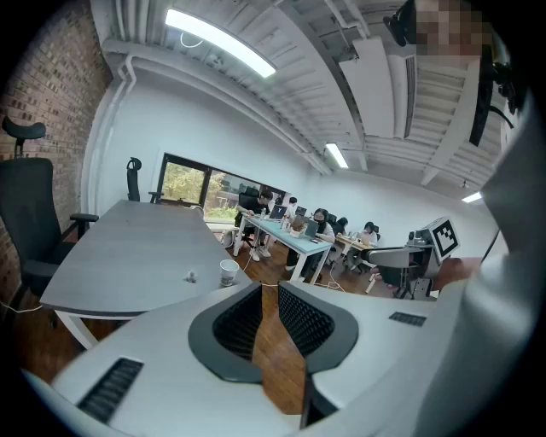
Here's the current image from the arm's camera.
**Question:** Which lies at a shorter distance from the camera: the spot at <174, 136> or the spot at <235, 137>?
**Answer:** The spot at <174, 136>.

**Question:** Please give distance of the spot at <333, 136> from the spot at <361, 168>.
**Answer:** 1.69 metres.

**Question:** I need the actual distance from the spot at <185, 204> to the spot at <235, 137>, not the on-screen one.
**Answer:** 1.64 metres.

**Question:** From where the camera stands, is the spot at <206, 125> or the spot at <185, 204> closer?
**Answer:** The spot at <206, 125>.

**Question:** Give the depth of the spot at <340, 156> relative to the camera.
**Answer:** 2.45 metres.

**Question:** Can you tell how far the spot at <333, 136> is from the camera?
**Answer:** 2.69 metres.

**Question:** How far is the spot at <361, 168> from where the picture was taken?
**Answer:** 3.53 metres.

